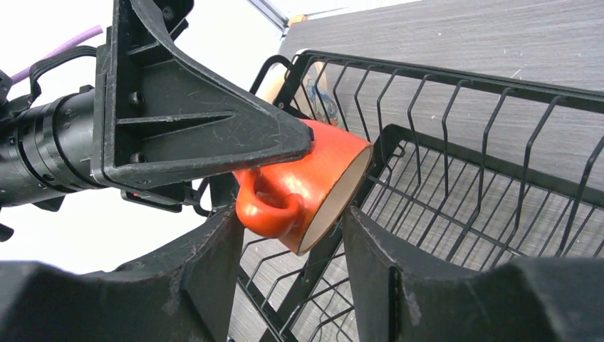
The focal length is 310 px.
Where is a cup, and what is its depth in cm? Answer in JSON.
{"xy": [317, 171], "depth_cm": 12.4}
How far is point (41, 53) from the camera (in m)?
0.566
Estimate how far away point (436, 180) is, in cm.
41.1
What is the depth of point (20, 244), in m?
0.624
